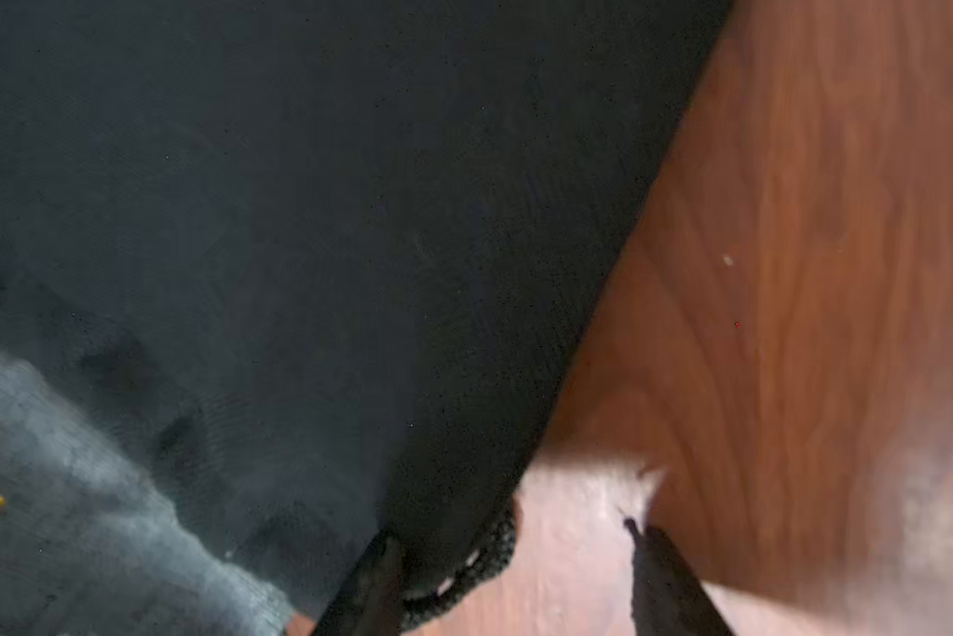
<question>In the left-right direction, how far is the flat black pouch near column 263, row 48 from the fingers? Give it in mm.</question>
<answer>For the flat black pouch near column 263, row 48: 43 millimetres to the left.</answer>
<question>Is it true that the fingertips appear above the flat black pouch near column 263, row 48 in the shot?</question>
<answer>No.</answer>
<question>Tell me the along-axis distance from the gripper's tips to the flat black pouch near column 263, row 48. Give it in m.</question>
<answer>0.032 metres.</answer>
